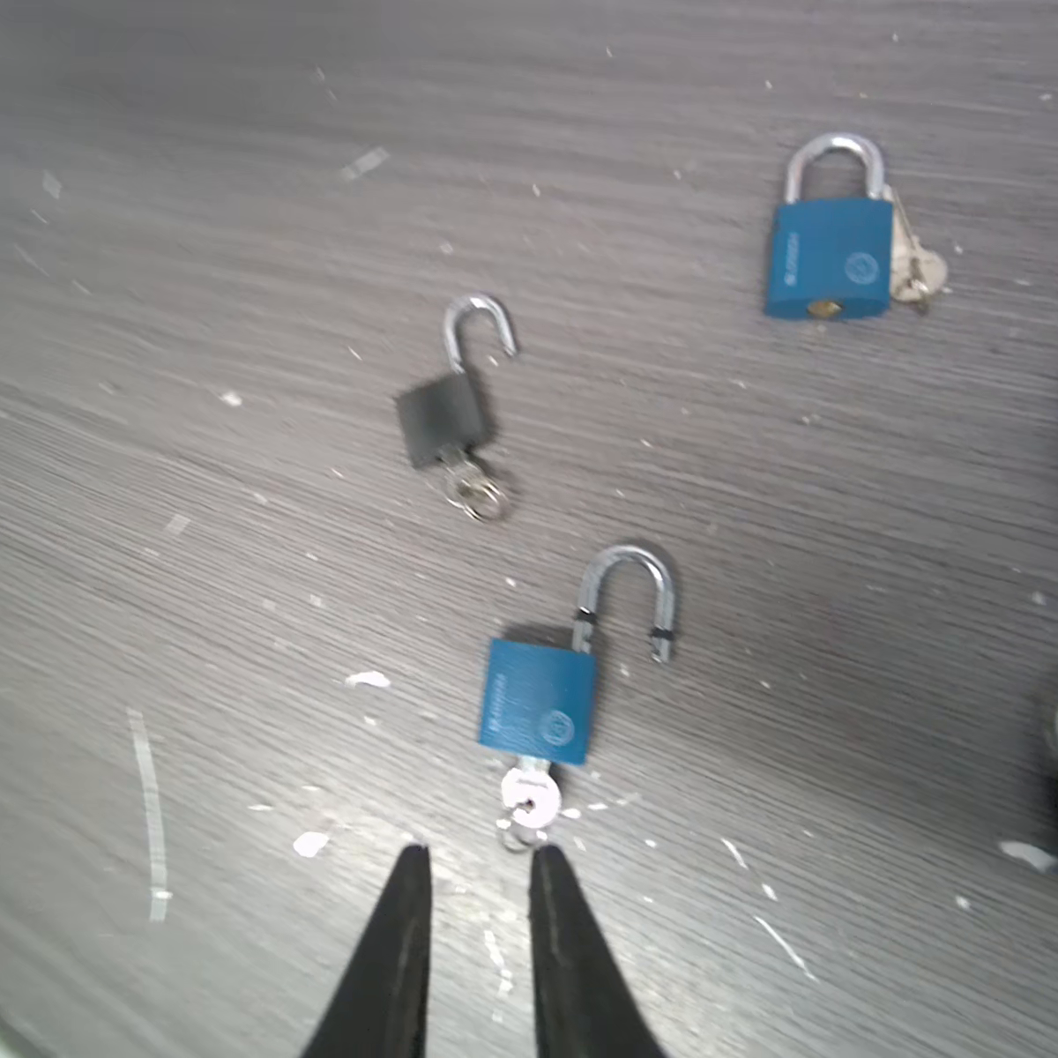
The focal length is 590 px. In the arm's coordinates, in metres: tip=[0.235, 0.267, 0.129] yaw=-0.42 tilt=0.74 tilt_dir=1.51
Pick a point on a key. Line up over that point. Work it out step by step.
Key: at (528, 804)
Going straight down, the gripper lands at: (574, 769)
Gap right in the picture ≈ -0.017 m
Gap up in the picture ≈ -0.013 m
Picture right, in the arm's axes = (cos(yaw), sin(yaw)) = (cos(-0.42), sin(-0.42)) = (0.913, -0.408)
Picture up, in the arm's axes = (-sin(yaw), cos(yaw)) = (0.408, 0.913)
Move = gap right × picture right + gap up × picture up = -0.017 × (0.913, -0.408) + (-0.013) × (0.408, 0.913) = (-0.021, -0.005) m
New position = tip + move = (0.235, 0.267) + (-0.021, -0.005) = (0.214, 0.262) m
Length of the move = √((-0.021)² + (-0.005)²) = 0.022 m
Lined up before the move (within 0.02 m)? 0.022 ≥ 0.02, so no
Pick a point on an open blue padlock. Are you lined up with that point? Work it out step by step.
Open blue padlock: at (537, 703)
Going straight down, the gripper lands at: (574, 769)
Gap right in the picture ≈ -0.011 m
Gap up in the picture ≈ 0.019 m
Picture right, in the arm's axes = (cos(yaw), sin(yaw)) = (cos(-0.42), sin(-0.42)) = (0.913, -0.408)
Picture up, in the arm's axes = (-sin(yaw), cos(yaw)) = (0.408, 0.913)
Move = gap right × picture right + gap up × picture up = -0.011 × (0.913, -0.408) + 0.019 × (0.408, 0.913) = (-0.002, 0.022) m
New position = tip + move = (0.235, 0.267) + (-0.002, 0.022) = (0.233, 0.289) m
Length of the move = √((-0.002)² + 0.022²) = 0.022 m
Lined up (within 0.02 m)? 0.022 ≥ 0.02, so no
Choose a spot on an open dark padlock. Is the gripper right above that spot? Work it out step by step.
Open dark padlock: at (440, 420)
Going straight down, the gripper lands at: (574, 769)
Gap right in the picture ≈ -0.047 m
Gap up in the picture ≈ 0.117 m
Picture right, in the arm's axes = (cos(yaw), sin(yaw)) = (cos(-0.42), sin(-0.42)) = (0.913, -0.408)
Picture up, in the arm's axes = (-sin(yaw), cos(yaw)) = (0.408, 0.913)
Move = gap right × picture right + gap up × picture up = -0.047 × (0.913, -0.408) + 0.117 × (0.408, 0.913) = (0.005, 0.126) m
New position = tip + move = (0.235, 0.267) + (0.005, 0.126) = (0.240, 0.393) m
Length of the move = √(0.005² + 0.126²) = 0.126 m
Lined up (within 0.02 m)? 0.126 ≥ 0.02, so no
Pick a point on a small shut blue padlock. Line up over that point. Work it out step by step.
Small shut blue padlock: at (828, 262)
Going straight down, the gripper lands at: (574, 769)
Gap right in the picture ≈ 0.091 m
Gap up in the picture ≈ 0.154 m
Picture right, in the arm's axes = (cos(yaw), sin(yaw)) = (cos(-0.42), sin(-0.42)) = (0.913, -0.408)
Picture up, in the arm's axes = (-sin(yaw), cos(yaw)) = (0.408, 0.913)
Move = gap right × picture right + gap up × picture up = 0.091 × (0.913, -0.408) + 0.154 × (0.408, 0.913) = (0.146, 0.103) m
New position = tip + move = (0.235, 0.267) + (0.146, 0.103) = (0.381, 0.370) m
Length of the move = √(0.146² + 0.103²) = 0.179 m
Lined up before the move (within 0.02 m)? 0.179 ≥ 0.02, so no
